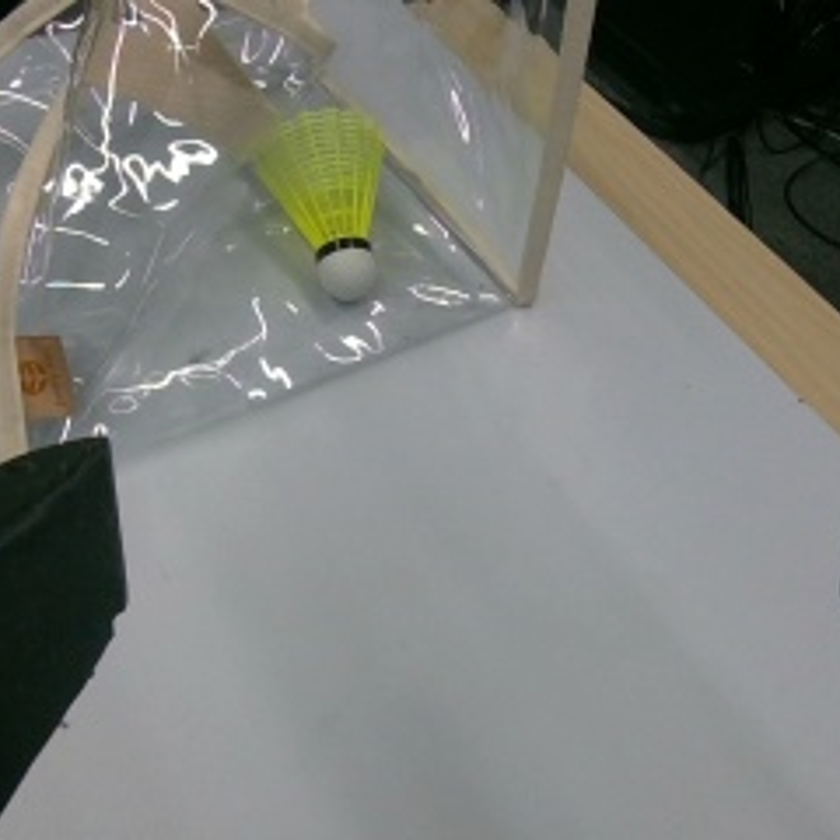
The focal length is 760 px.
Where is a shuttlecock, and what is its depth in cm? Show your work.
Location: (320, 159)
Endpoints: (320, 110), (320, 281)
Span in pixels = 281 - 110 = 171 px
Physical span ≈ 7.8 cm
Distance = focal length · physical span / span in pixels = 760 · 7.8 / 171 = 34.7 cm
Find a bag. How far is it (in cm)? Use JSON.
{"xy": [211, 194], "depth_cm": 38.3}
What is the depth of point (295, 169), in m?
0.352
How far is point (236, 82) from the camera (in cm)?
31.2
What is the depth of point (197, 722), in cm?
25.2
